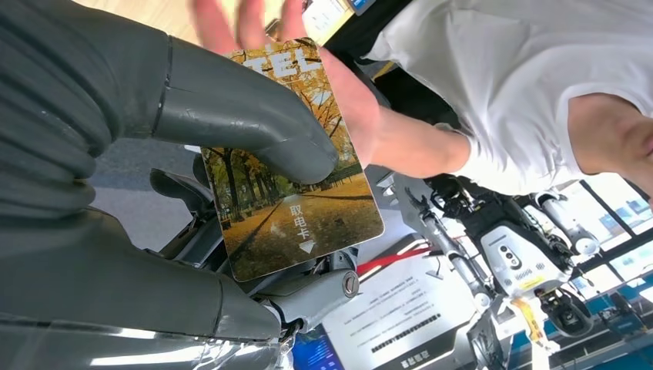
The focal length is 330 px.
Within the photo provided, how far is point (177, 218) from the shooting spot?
2.199 meters

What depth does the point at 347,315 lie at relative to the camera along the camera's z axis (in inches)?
309.93

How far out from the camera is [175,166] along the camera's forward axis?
5.780 feet

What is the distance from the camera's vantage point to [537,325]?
5.415 ft

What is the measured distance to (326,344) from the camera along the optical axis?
26.526 feet

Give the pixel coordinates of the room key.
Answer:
(299, 223)
